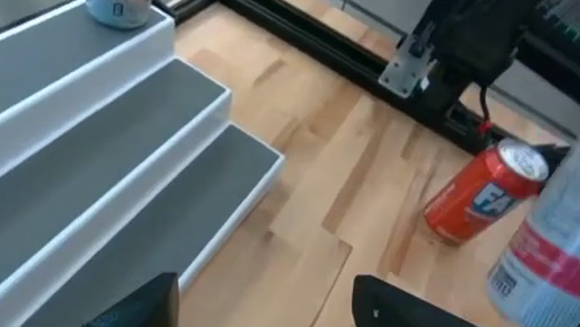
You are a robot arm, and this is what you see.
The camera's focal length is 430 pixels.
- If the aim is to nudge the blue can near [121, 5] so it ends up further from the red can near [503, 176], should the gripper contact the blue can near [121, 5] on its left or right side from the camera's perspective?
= right
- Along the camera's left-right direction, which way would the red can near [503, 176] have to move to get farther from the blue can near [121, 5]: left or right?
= right
